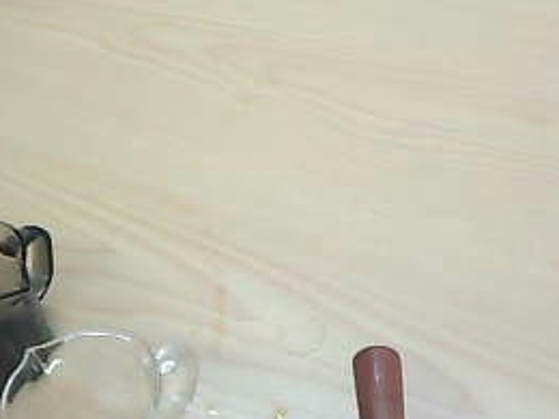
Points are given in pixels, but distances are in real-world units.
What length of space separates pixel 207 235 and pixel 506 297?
0.149 metres

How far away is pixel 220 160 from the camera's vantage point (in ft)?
1.791

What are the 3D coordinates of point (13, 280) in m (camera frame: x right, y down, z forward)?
(-0.120, 0.032, 0.439)

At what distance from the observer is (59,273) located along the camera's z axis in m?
0.496

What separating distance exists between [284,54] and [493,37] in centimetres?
12.8

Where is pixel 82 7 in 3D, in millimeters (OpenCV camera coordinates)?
(-143, -146, 693)

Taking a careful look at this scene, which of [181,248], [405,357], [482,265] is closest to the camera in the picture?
[405,357]

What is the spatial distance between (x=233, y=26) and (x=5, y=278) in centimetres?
27.4

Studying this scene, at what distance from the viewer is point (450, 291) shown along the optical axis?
0.459 metres

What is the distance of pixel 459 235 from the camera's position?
483 mm

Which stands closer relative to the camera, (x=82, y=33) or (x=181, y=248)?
(x=181, y=248)

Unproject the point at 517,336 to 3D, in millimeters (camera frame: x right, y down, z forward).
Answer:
(102, 54, 437)

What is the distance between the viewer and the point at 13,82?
2.064 ft

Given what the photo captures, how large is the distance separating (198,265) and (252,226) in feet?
0.117

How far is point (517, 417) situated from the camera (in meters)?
0.408

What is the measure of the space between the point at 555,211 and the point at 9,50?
1.245 ft

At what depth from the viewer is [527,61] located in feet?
1.900

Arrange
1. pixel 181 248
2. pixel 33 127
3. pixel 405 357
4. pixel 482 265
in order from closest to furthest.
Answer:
1. pixel 405 357
2. pixel 482 265
3. pixel 181 248
4. pixel 33 127

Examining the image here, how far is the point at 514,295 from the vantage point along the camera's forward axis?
1.486 feet

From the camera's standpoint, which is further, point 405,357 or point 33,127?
point 33,127

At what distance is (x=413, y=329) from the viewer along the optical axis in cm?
44.5

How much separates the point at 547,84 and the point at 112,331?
0.922 ft

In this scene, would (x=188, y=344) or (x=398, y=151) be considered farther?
(x=398, y=151)
